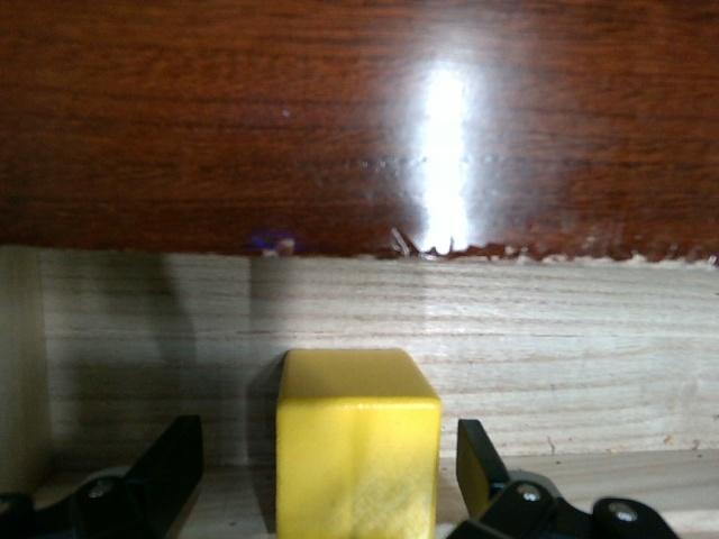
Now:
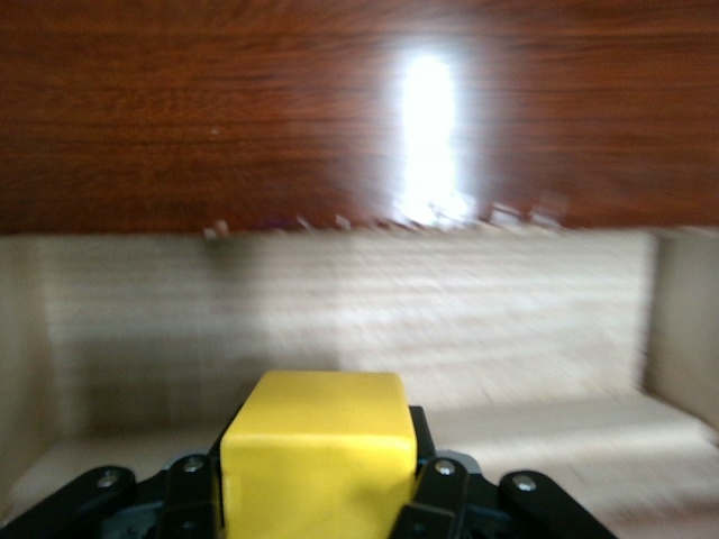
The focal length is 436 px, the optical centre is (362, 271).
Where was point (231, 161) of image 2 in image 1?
[306, 155]
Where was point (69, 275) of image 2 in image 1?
[76, 284]
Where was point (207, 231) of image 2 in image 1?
[267, 252]
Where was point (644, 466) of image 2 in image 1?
out of view
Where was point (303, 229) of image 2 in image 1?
[396, 255]
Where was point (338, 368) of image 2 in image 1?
hidden
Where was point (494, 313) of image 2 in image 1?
[567, 351]
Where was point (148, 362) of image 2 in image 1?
[163, 389]
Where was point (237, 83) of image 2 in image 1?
[321, 48]
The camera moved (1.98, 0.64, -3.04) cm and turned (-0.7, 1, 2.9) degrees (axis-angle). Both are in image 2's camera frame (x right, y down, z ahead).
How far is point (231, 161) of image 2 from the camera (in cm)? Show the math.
Match in image 1: (306, 155)
Lens distortion: small
Corrected for the turn = (306, 155) rotated by (0.7, -1, -2.9) degrees = (292, 152)
Shift in x = 292 − 231 = 61 px
Pixels from centre = 292 − 362 = -70 px
Depth = (focal length × move right − pixels from centre × move ahead) / shift = (436 × 1.98 − (-70) × (-3.04)) / 61 = (863.28 − 212.8) / 61 = 650.48 / 61 = 10.7 cm
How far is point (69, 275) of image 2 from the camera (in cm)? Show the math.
Match in image 1: (76, 284)
Lens distortion: small
Corrected for the turn = (76, 284) rotated by (0.7, -1, -2.9) degrees = (66, 294)
Shift in y = 294 − 275 = 19 px
Pixels from centre = 294 − 271 = 23 px
Depth = (focal length × move down − pixels from centre × move ahead) / shift = (436 × 0.64 − 23 × (-3.04)) / 19 = (279.04 − (-69.92)) / 19 = 348.96 / 19 = 18.4 cm
